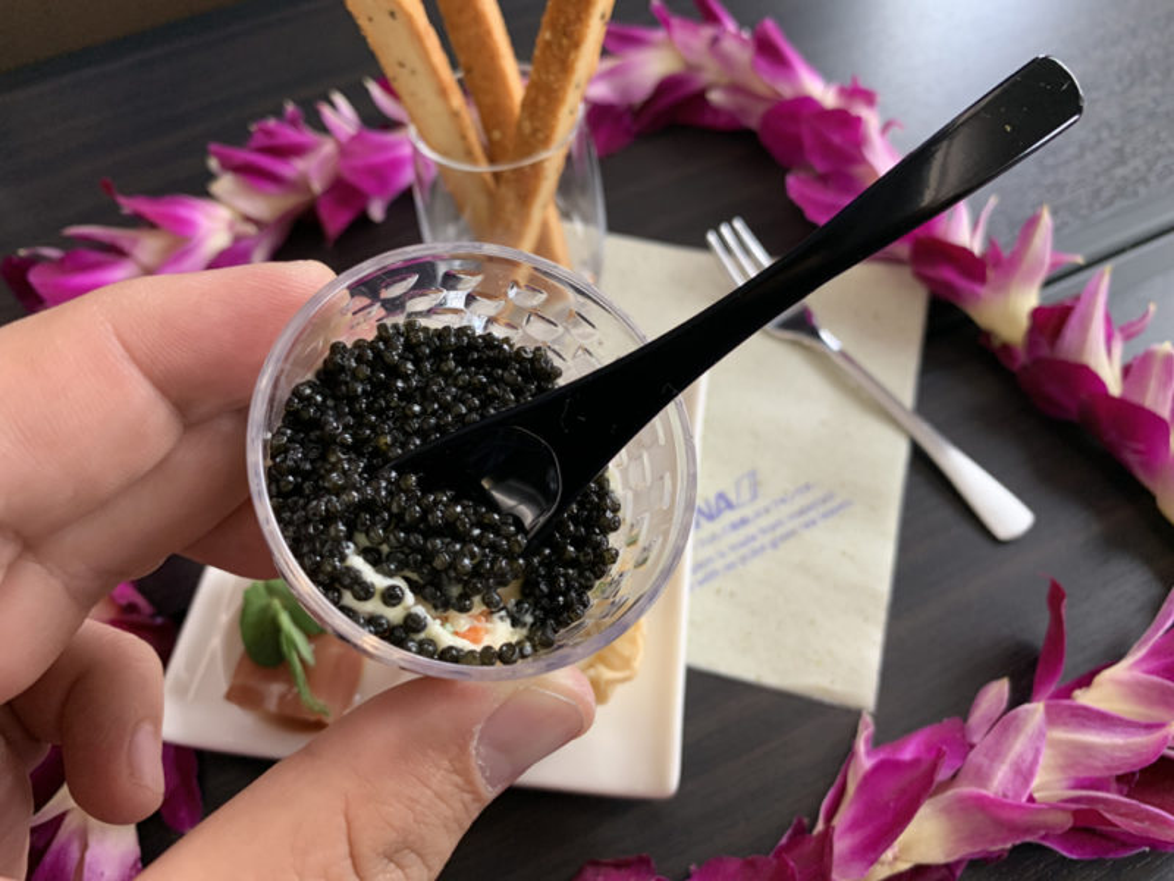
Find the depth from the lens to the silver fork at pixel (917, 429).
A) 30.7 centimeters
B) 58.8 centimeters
A)
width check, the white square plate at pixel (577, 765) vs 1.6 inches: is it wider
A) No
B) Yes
B)
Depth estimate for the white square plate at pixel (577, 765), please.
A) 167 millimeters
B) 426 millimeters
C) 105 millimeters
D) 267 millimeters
D)
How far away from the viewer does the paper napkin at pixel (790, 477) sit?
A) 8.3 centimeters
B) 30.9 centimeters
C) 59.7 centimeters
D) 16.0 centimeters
B)
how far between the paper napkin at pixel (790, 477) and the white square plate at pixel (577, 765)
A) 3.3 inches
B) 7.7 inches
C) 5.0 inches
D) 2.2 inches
A)
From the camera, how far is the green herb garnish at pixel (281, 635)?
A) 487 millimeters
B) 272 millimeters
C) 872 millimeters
B)
